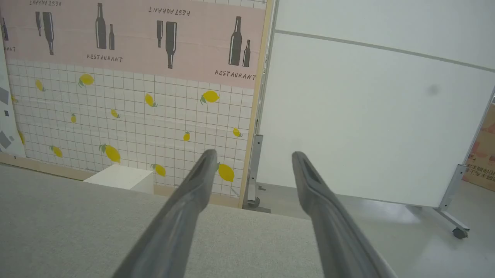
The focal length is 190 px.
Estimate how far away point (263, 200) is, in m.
1.131
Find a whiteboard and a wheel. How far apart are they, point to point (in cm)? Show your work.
Whiteboard: pixel (377, 109), depth ≈ 101.2 cm
Wheel: pixel (459, 234), depth ≈ 101.5 cm
Gap across the image ≈ 86.7 cm
Depth gap = 101.5 − 101.2 = 0.3 cm
Distance = √(gap across the image² + depth gap²) = √(86.7² + 0.3²) = 86.7 cm
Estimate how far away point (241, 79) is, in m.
0.832
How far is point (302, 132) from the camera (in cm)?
106.4
